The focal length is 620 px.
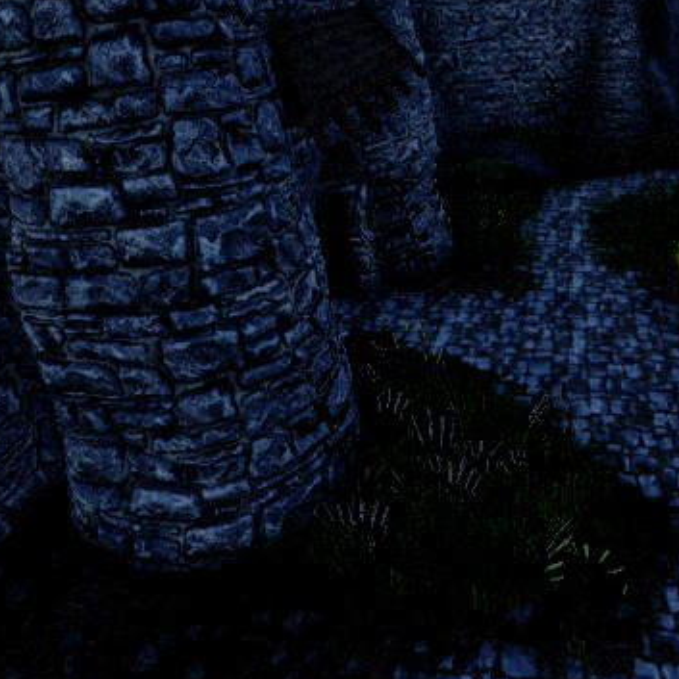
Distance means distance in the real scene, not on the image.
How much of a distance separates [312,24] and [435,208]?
7411mm

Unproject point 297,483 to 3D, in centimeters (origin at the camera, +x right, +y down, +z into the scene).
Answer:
(-54, 195, 915)

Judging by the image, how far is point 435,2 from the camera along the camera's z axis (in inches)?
771

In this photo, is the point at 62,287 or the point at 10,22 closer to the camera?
the point at 10,22

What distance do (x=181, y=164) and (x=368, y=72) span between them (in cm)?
539

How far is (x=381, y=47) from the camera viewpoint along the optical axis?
467 inches

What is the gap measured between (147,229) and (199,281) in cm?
81

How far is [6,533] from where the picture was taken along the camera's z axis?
10.1 meters

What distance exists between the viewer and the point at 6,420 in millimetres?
9768

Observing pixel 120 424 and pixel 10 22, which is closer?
pixel 10 22

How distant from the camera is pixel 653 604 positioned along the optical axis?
7496 millimetres

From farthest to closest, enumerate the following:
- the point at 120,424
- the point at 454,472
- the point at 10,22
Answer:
the point at 454,472 → the point at 120,424 → the point at 10,22

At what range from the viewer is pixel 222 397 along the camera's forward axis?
808 cm

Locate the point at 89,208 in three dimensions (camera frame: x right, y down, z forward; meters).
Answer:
(-2.69, -1.48, 6.92)

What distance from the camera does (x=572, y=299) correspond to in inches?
530

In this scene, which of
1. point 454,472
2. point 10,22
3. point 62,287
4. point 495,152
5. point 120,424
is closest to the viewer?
point 10,22

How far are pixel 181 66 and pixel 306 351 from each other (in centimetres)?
393

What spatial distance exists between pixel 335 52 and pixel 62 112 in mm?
4959

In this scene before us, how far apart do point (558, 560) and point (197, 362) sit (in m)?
5.28

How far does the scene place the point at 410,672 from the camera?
24.3ft

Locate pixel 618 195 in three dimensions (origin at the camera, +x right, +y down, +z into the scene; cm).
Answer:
(893, -463, 1838)

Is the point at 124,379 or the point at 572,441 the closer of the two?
the point at 124,379

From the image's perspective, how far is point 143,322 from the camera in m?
7.47
